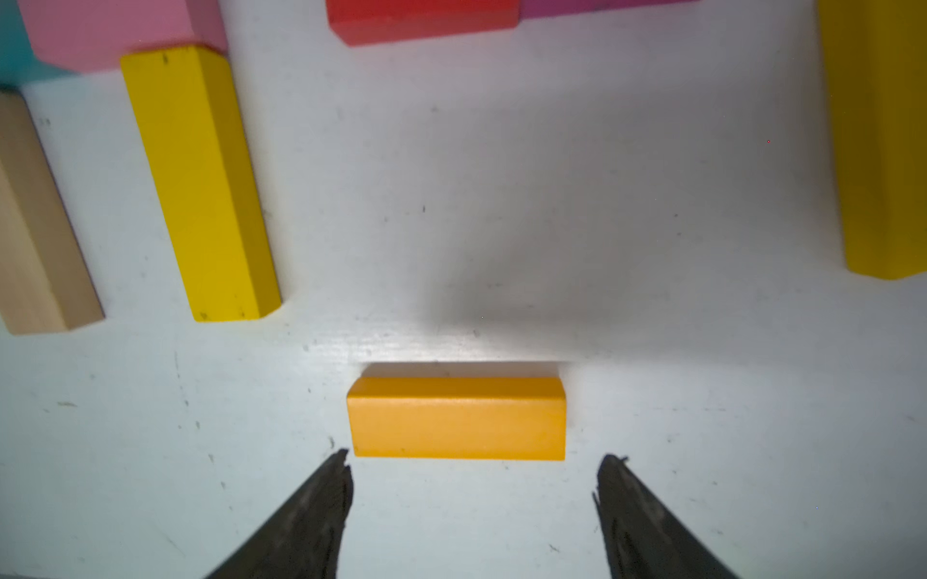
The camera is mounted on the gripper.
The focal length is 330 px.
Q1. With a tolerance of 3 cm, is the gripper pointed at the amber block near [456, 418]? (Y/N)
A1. Y

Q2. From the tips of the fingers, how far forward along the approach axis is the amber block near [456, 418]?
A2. Approx. 3.3 cm.

